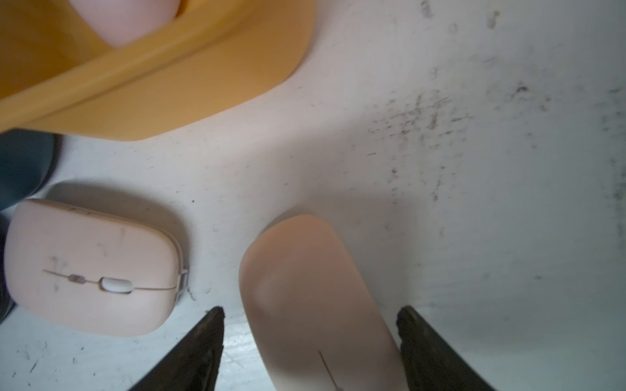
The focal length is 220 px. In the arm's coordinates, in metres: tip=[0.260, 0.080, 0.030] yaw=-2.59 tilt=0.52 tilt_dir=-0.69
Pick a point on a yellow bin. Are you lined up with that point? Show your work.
Yellow bin: pixel (81, 87)
Going straight down, the gripper lands at: (319, 296)
Gap right in the picture ≈ -0.057 m
Gap up in the picture ≈ 0.076 m
Picture right, in the arm's axes = (cos(yaw), sin(yaw)) = (cos(-2.59), sin(-2.59)) = (-0.852, -0.524)
Picture up, in the arm's axes = (-sin(yaw), cos(yaw)) = (0.524, -0.852)
Move = gap right × picture right + gap up × picture up = -0.057 × (-0.852, -0.524) + 0.076 × (0.524, -0.852) = (0.088, -0.035) m
Target = tip + move = (0.260, 0.080) + (0.088, -0.035) = (0.348, 0.045) m
Length of the move = √(0.088² + (-0.035)²) = 0.095 m
Lined up (within 0.02 m)? 0.095 ≥ 0.02, so no
